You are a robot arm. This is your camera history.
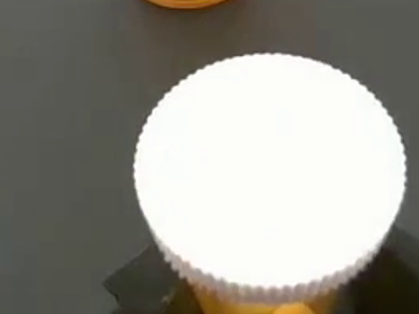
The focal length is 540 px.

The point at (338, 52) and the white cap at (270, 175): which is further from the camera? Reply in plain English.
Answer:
Of the point at (338, 52) and the white cap at (270, 175), the one farther from the camera is the point at (338, 52).
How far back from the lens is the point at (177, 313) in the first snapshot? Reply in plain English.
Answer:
The z-distance from the camera to the point at (177, 313) in the first snapshot is 2.9 in.
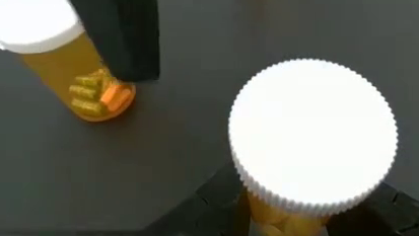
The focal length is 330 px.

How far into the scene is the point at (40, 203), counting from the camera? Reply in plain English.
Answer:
Judging by eye, the point at (40, 203) is 6.8 in from the camera.
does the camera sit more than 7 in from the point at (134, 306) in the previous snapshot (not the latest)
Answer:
nope
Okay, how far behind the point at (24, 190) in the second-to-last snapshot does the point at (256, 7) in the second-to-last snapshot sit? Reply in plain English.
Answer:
The depth of the point at (256, 7) in the second-to-last snapshot exceeds that of the point at (24, 190) in the second-to-last snapshot by 0.8 in.
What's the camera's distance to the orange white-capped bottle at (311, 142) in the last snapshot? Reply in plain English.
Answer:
The orange white-capped bottle at (311, 142) in the last snapshot is at a depth of 2.1 in.
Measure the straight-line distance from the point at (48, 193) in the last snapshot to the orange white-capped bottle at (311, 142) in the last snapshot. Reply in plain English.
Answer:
The orange white-capped bottle at (311, 142) in the last snapshot lies at a distance from the point at (48, 193) in the last snapshot of about 6.3 in.
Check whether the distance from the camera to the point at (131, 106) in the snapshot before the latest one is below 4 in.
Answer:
nope
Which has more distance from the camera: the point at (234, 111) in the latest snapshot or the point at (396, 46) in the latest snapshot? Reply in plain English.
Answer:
Of the two, the point at (396, 46) in the latest snapshot and the point at (234, 111) in the latest snapshot, the farther is the point at (396, 46) in the latest snapshot.
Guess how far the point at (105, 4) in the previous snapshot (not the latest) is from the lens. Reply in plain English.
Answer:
The z-distance from the camera to the point at (105, 4) in the previous snapshot (not the latest) is 5.8 in.
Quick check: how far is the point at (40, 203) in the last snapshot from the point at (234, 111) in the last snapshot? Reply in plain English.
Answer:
The point at (234, 111) in the last snapshot lies at a distance from the point at (40, 203) in the last snapshot of about 5.9 in.
